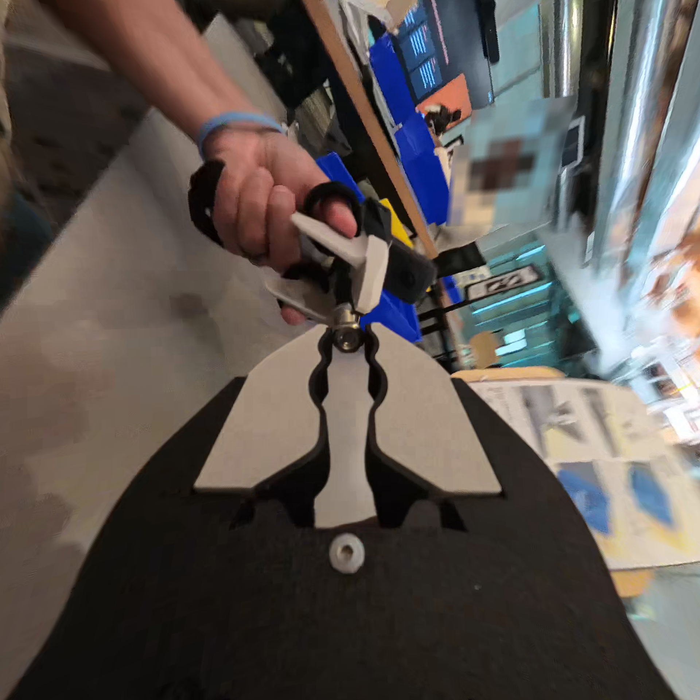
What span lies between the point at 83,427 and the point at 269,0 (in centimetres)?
193.9

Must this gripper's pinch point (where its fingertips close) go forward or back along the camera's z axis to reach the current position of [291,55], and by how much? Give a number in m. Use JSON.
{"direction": "forward", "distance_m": 0.569}

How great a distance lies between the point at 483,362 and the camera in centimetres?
265.5

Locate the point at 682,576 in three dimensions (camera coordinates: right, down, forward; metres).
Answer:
(4.799, 3.269, 4.237)

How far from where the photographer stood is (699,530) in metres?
0.45

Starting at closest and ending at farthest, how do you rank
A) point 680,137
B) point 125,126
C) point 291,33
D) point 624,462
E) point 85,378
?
point 85,378
point 624,462
point 125,126
point 291,33
point 680,137

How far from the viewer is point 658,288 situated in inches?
153.93

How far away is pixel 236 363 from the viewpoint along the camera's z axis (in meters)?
0.28

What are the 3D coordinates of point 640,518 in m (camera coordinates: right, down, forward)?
(0.432, 0.251, 0.436)

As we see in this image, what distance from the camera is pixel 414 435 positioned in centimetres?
7.5

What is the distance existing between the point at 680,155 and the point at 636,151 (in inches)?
30.34

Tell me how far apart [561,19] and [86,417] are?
17.389 feet

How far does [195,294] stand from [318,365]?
21.6 centimetres

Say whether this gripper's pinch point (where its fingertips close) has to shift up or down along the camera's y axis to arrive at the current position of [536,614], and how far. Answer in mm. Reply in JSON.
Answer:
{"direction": "down", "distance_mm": 48}

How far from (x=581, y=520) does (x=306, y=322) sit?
38.2cm

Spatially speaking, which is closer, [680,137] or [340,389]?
[340,389]

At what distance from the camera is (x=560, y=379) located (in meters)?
0.55

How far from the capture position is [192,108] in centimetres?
23.5

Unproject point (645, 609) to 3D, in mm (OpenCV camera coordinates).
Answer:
(4334, 3815, 4313)

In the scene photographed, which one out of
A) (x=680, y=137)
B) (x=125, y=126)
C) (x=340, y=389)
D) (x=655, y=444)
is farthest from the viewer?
(x=680, y=137)

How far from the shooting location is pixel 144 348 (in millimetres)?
211

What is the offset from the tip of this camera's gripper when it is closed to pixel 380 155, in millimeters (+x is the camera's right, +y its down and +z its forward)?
(75, -473, 584)

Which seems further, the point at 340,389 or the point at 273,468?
the point at 340,389

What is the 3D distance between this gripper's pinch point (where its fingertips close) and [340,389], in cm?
30.6

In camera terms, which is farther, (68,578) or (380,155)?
(380,155)

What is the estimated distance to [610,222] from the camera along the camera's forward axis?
3.88 m

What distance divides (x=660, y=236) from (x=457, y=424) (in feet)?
15.60
